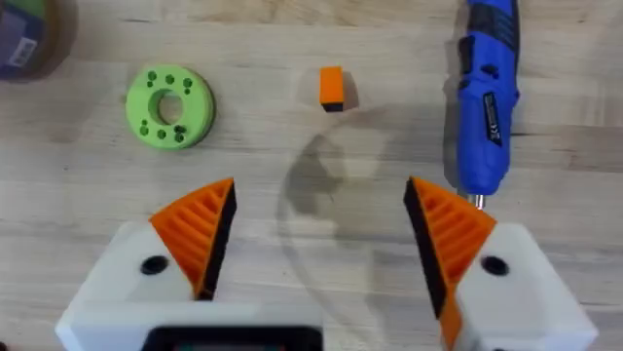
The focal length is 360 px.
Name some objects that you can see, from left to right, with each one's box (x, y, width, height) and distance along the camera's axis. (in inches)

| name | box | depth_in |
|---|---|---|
| green plastic ring | [126, 65, 89, 85] | 14.5 |
| orange block | [319, 66, 26, 46] | 12.0 |
| blue electric screwdriver | [458, 0, 62, 209] | 12.8 |

